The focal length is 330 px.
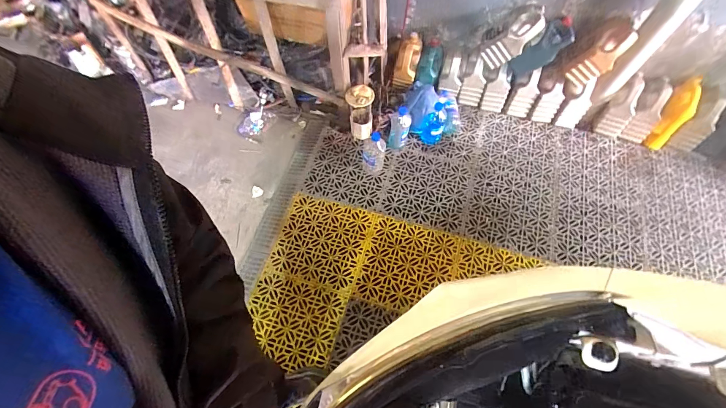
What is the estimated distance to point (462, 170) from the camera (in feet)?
5.550

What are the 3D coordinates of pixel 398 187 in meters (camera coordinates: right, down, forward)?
(0.171, -0.081, 1.593)

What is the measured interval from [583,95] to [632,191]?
0.565 m

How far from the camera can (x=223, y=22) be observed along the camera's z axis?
1530mm

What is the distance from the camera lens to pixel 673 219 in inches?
64.04

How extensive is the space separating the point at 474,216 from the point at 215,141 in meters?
1.384

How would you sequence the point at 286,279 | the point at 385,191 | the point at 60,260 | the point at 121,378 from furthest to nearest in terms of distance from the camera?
the point at 385,191
the point at 286,279
the point at 121,378
the point at 60,260

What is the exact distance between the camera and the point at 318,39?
4.513ft

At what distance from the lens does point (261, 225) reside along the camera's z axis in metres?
1.532

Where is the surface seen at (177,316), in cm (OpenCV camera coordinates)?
(-14.6, 8.8, 25.8)

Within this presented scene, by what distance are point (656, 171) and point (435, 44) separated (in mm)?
1385

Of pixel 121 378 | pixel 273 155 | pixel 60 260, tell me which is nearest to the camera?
pixel 60 260

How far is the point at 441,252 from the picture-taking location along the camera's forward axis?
145.9 cm

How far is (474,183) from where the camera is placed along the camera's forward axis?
1659 mm

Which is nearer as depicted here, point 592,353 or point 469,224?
point 592,353

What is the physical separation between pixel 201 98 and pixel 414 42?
3.899ft

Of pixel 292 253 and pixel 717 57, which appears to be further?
pixel 717 57

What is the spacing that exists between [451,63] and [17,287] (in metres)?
1.984

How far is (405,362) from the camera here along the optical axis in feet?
1.739

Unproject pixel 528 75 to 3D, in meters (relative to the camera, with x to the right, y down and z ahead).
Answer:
(0.900, -0.698, 1.785)

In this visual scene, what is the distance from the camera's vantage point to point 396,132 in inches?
66.46

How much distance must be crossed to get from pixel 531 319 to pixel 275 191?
1308 millimetres
